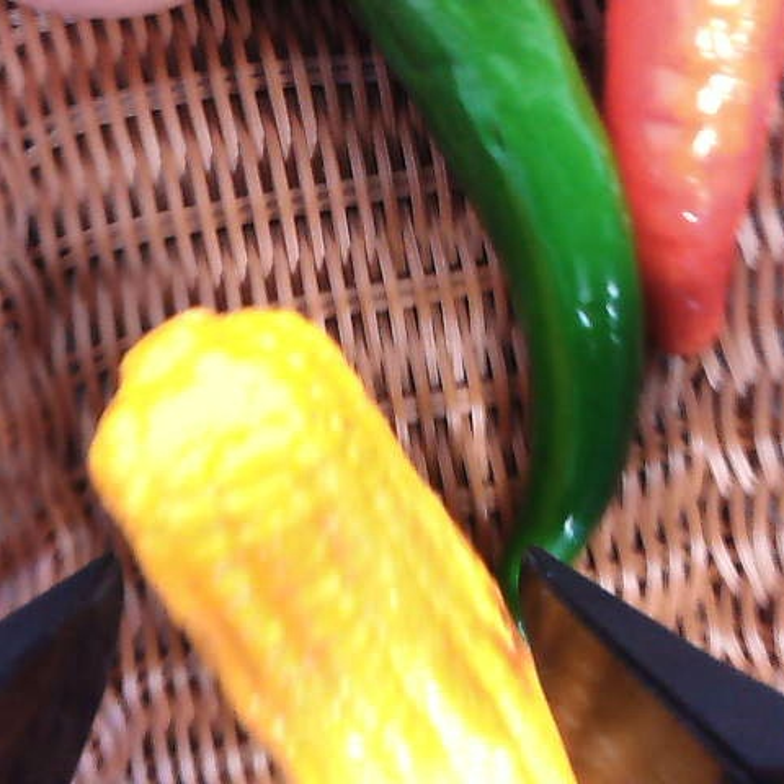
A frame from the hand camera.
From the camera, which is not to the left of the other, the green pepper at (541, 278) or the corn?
The green pepper
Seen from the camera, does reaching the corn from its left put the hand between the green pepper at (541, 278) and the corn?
No
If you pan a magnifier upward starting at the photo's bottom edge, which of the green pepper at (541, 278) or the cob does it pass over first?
The cob
